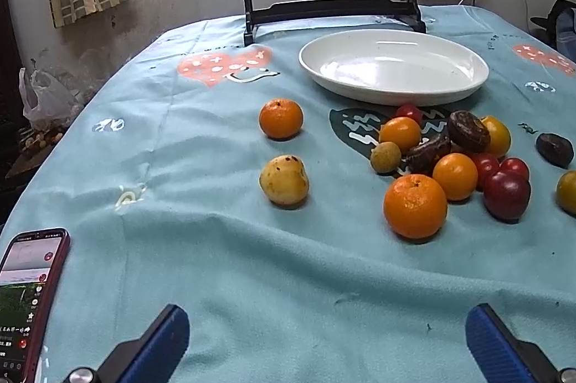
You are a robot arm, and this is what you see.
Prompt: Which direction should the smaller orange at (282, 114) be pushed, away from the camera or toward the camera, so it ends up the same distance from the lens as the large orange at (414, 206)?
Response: toward the camera

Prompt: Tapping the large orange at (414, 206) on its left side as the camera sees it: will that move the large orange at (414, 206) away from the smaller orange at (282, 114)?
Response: yes

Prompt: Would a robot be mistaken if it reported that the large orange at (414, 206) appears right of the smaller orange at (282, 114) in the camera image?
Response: no

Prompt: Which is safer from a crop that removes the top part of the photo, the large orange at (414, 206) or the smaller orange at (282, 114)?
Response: the large orange

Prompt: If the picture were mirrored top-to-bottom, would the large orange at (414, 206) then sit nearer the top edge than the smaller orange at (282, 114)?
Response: yes

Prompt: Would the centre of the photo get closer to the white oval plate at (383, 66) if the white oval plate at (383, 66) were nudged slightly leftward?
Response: yes

